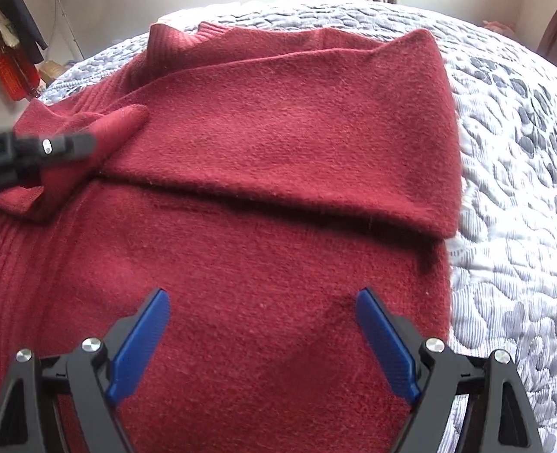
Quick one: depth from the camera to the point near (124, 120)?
19.8 cm

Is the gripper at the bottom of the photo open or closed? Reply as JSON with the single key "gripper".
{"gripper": "open"}

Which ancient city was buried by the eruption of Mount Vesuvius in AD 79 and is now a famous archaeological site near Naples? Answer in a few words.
Pompeii

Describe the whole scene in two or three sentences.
A red knitted garment lies partly folded on a pale quilted cover with a wrinkled, patterned surface. Two black gripper fingers with blue pads reach in from the bottom of the view, and a blurry dark gripper part shows at the left edge. A few hanging clothes can be glimpsed in the top left corner.

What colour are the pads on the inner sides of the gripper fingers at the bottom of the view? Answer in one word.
Blue

